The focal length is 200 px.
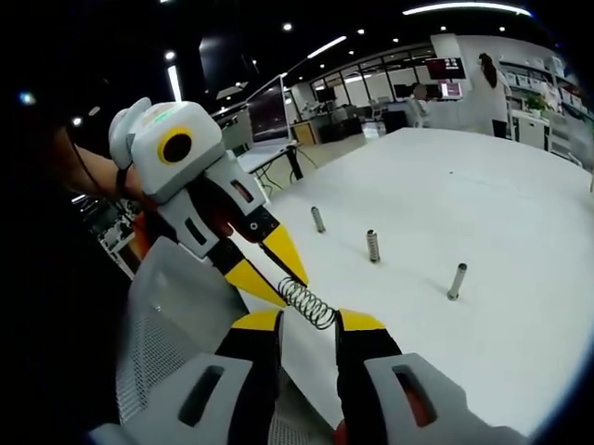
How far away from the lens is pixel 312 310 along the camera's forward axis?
11.9 centimetres

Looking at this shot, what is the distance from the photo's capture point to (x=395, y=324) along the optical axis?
199 mm

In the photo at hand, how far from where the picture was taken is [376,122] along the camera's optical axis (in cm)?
452.0

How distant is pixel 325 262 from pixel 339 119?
548.9cm

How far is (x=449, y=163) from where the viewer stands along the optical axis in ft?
1.54

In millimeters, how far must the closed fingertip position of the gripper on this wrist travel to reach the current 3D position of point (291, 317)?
156

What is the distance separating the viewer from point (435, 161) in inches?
20.02

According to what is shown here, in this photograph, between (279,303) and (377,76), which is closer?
(279,303)

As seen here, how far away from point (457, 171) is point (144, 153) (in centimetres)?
63.8

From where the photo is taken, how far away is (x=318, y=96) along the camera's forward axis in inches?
179.06

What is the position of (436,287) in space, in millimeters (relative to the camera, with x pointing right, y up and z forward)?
(178, -83, 213)

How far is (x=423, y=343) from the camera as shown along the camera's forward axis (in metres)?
0.16

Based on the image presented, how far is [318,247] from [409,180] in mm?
316

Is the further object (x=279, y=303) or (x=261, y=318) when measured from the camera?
(x=279, y=303)

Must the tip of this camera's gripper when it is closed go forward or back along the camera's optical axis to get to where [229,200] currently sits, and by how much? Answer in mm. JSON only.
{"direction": "forward", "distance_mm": 24}

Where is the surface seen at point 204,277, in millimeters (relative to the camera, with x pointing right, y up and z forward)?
(-187, -96, 326)

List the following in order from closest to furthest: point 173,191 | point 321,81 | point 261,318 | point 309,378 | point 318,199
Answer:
point 261,318 → point 173,191 → point 309,378 → point 318,199 → point 321,81

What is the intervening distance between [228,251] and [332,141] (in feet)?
17.61

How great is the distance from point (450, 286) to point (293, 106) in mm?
6418

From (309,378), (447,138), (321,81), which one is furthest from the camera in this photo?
(321,81)

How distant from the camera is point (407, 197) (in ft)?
1.32

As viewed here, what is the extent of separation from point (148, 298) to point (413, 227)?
438 mm

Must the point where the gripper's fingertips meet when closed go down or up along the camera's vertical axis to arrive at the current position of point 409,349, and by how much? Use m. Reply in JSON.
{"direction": "down", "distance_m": 0.076}

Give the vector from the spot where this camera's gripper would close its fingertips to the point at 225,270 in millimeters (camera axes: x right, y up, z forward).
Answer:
(-60, 31, 5)

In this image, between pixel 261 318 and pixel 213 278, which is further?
pixel 213 278

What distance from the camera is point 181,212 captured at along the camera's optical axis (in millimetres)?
136

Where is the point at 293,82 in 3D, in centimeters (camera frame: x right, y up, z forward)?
(-35.8, 473.3, 515.5)
